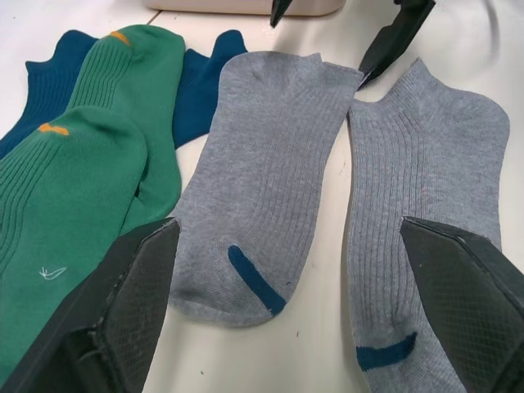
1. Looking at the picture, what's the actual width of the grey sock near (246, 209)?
~7.8 centimeters.
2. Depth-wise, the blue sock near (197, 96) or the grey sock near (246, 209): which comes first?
The grey sock.
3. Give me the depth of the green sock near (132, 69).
~26.3 centimeters.
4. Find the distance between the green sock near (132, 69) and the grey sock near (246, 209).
~16.8 centimeters.
